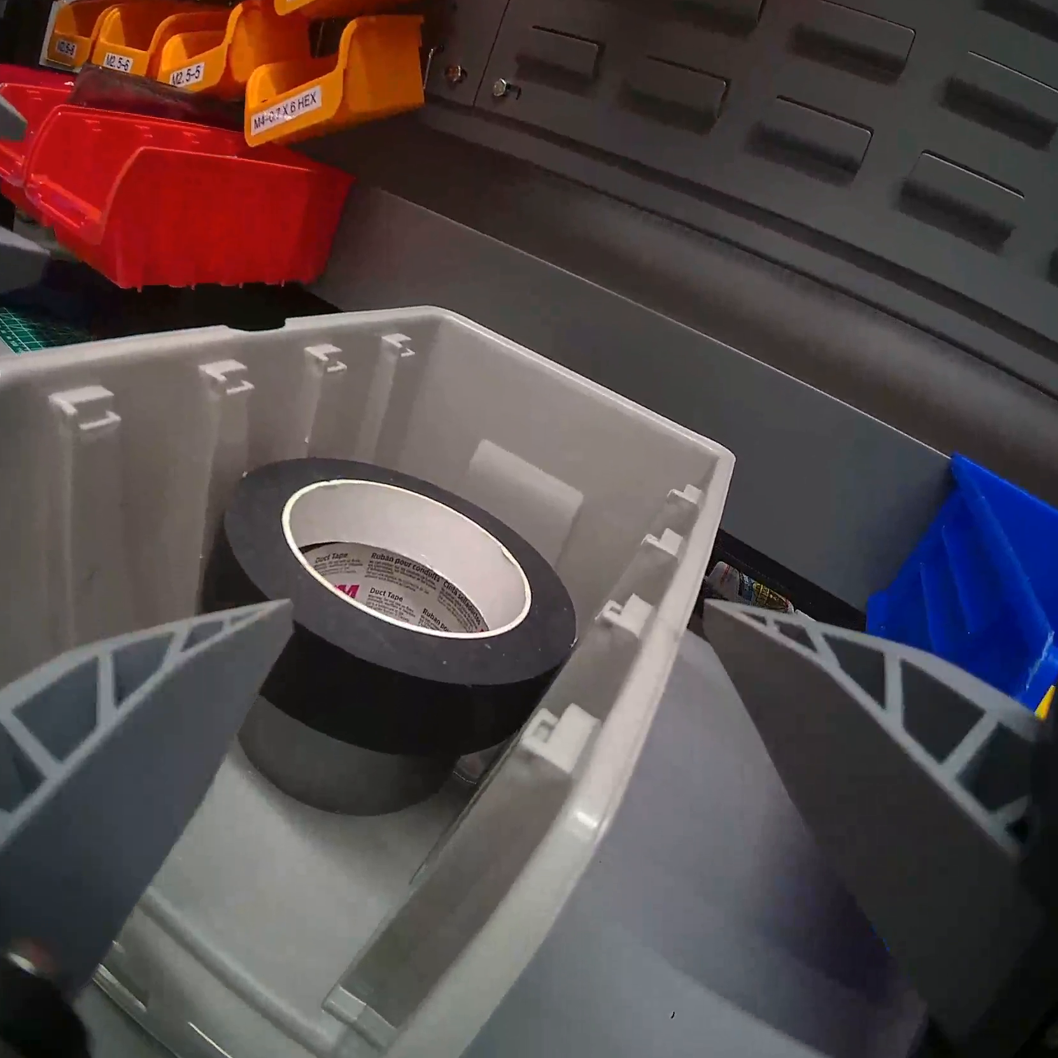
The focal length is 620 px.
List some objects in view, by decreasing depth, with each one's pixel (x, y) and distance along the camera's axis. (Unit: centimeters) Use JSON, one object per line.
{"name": "yellow plastic bin", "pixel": [374, 72], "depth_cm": 32.4}
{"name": "red plastic bin", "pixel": [143, 201], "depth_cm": 27.6}
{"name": "black tape roll", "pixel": [349, 674], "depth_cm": 13.8}

